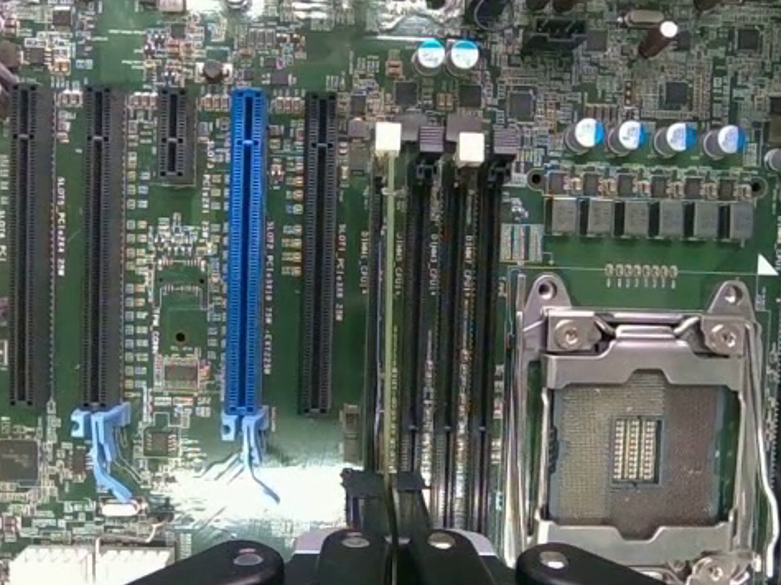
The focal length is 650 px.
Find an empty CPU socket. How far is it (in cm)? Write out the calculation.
Location: (640, 430)
Edges: (632, 309), (655, 566)
Apparent span = √((655 - 632)² + (566 - 309)²) = 258 px
Real span ≈ 7.7 cm
Distance from the camera = focal length · real span / apparent span = 650 · 7.7 / 258 = 19.4 cm
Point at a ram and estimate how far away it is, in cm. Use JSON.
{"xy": [388, 299], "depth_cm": 18.9}
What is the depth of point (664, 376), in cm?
19.0
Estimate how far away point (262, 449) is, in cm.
19.2
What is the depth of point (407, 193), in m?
0.188
